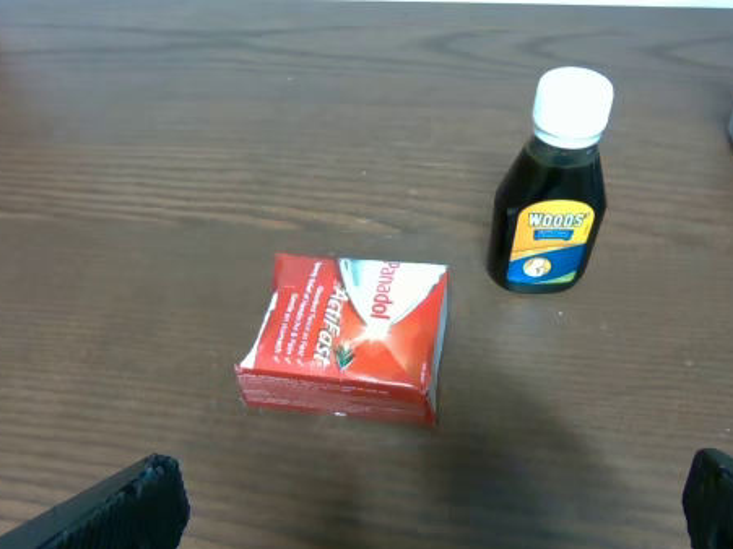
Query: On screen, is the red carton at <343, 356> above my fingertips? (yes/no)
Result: yes
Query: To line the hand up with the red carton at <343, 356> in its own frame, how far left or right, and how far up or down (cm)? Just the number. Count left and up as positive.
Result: (3.2, -4.8)
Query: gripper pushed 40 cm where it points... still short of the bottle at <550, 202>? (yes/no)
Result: no
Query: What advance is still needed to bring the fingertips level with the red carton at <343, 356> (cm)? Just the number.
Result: 11.4
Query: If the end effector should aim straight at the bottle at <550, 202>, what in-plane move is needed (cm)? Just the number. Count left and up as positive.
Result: (-5.7, 0.5)
